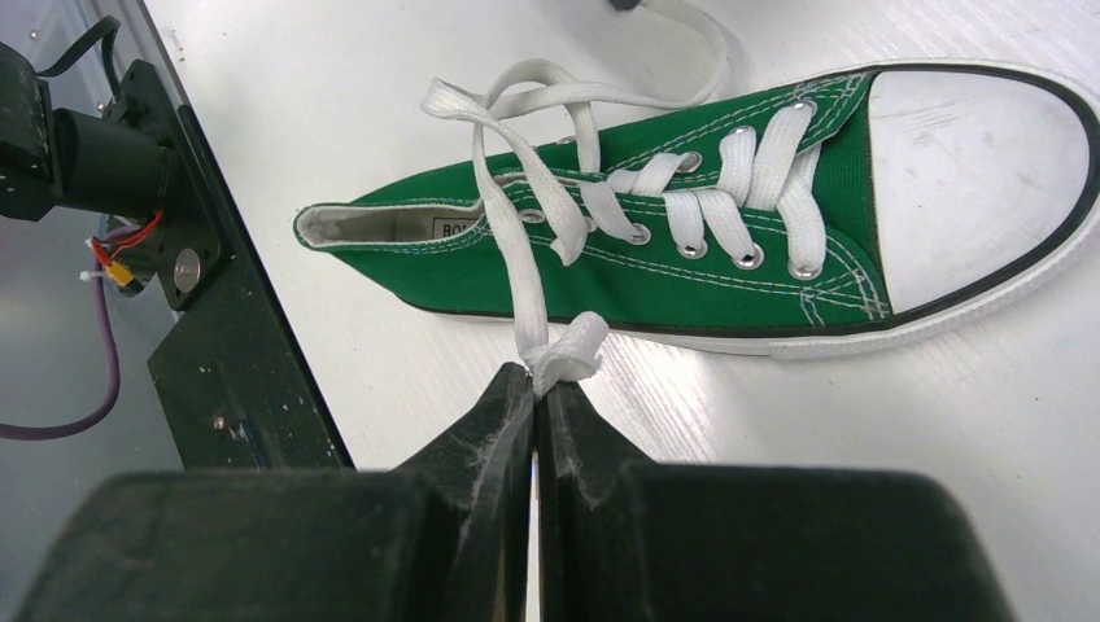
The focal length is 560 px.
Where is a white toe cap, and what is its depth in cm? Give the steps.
Pixel: (980, 141)
Edges: (975, 72), (988, 274)
Apparent size = sqrt((988 - 975)^2 + (274 - 72)^2) = 202 px
Physical size ≈ 5.5 cm
Distance from the camera = focal length * physical size / apparent size = 560 * 5.5 / 202 = 15.2 cm
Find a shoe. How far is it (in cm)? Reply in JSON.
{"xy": [807, 219], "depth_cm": 16.0}
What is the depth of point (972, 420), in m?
0.177
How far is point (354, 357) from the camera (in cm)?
31.1
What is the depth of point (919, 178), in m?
0.153
